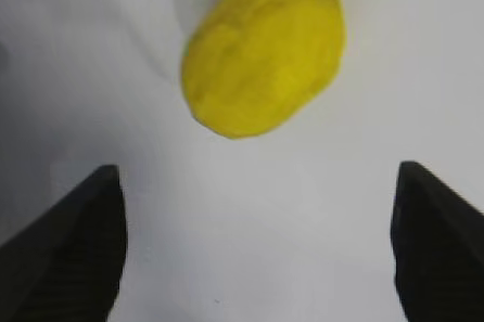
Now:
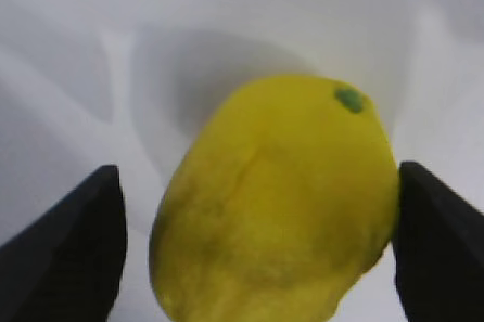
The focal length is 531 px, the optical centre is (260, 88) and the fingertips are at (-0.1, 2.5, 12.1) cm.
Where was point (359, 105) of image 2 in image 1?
out of view
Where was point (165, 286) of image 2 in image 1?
[192, 73]
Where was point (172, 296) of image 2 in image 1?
[195, 80]
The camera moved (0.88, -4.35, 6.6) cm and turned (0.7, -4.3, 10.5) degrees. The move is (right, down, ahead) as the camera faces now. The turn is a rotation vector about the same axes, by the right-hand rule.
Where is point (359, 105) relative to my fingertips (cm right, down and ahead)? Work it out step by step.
In image 1: out of view, so can't triangulate
Estimated depth ≈ 11.3 cm
Right of the camera = (x - centre x) × depth / focal length = (359 - 260) × 11.3 / 531 = 2.1 cm
Down from the camera = (y - centre y) × depth / focal length = (105 - 88) × 11.3 / 531 = 0.4 cm
Offset = (right, down, depth) - fingertips = (2.1, 0.4, 11.3) - (-0.1, 2.5, 12.1) = (2.2, -2.1, -0.8) cm
Between the fingers? no
